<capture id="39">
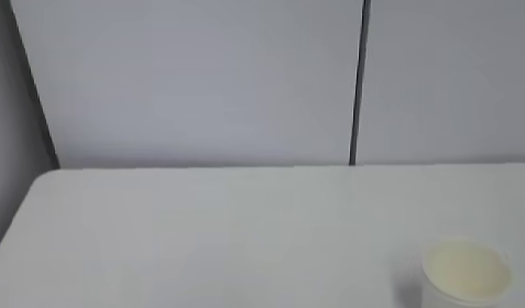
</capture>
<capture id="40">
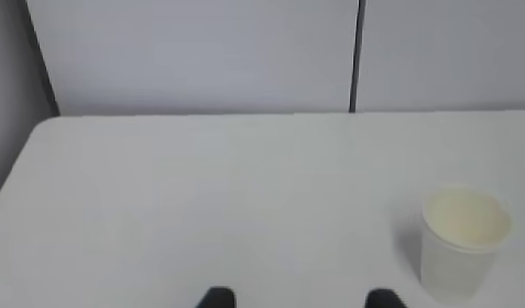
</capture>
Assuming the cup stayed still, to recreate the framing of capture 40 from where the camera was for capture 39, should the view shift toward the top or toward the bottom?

toward the bottom

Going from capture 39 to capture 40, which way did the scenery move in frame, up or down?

up

